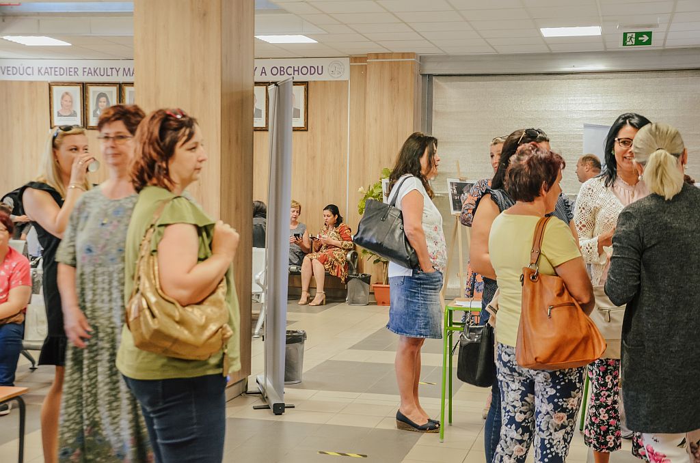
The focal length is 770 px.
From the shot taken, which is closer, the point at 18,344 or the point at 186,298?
the point at 186,298

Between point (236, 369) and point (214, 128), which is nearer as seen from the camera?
point (236, 369)

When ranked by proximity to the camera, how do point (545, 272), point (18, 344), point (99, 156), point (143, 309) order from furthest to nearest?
point (99, 156), point (18, 344), point (545, 272), point (143, 309)

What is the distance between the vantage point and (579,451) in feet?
14.0

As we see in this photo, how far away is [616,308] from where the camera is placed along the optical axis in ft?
11.7

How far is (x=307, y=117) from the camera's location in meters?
11.5

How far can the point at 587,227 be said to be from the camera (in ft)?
12.6

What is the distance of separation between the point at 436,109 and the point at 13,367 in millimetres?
7663

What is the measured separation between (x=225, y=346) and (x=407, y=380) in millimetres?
2393

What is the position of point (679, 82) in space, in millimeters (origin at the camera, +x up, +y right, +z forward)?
(1998, 4403, 10258)

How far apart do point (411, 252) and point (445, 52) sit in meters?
7.00

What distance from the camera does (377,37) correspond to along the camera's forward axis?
9734 millimetres

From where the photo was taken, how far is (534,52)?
35.0 ft

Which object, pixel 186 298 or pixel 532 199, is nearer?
pixel 186 298

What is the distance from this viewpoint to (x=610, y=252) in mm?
3621

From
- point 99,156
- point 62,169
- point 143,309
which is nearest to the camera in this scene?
point 143,309

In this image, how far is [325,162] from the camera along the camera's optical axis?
37.5 feet

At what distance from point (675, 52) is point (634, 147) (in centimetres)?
835

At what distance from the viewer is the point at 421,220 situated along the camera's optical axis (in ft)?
14.3

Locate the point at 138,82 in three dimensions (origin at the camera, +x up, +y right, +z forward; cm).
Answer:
(98, -139, 504)

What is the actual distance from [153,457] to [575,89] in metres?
9.27

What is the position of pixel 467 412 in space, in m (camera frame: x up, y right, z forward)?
(-1.18, 0.77, 5.00)

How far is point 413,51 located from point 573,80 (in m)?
2.27
